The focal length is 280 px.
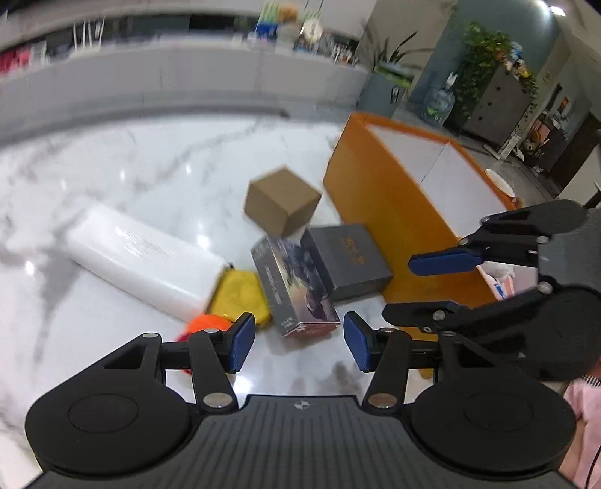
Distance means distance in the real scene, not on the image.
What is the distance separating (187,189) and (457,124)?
9.223ft

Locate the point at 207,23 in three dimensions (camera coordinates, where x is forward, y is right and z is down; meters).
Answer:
(1.171, -0.546, -1.325)

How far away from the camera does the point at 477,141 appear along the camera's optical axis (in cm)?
254.9

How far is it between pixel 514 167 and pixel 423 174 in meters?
3.594

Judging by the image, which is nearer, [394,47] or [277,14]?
[277,14]

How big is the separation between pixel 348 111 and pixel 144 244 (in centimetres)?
180.3

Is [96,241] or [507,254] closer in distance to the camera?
[507,254]

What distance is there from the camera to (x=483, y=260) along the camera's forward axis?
6.22 inches

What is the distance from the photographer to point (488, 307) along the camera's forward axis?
0.113 metres

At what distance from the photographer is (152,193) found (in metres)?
0.279

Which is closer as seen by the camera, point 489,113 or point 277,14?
point 277,14

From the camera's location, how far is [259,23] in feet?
4.115

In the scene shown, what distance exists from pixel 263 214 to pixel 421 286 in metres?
0.168

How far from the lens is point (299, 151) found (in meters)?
0.412

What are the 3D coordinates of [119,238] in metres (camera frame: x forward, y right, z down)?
(0.201, -0.153, -0.011)

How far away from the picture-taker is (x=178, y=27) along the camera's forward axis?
3.651ft

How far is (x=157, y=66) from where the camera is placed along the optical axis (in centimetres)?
106.3
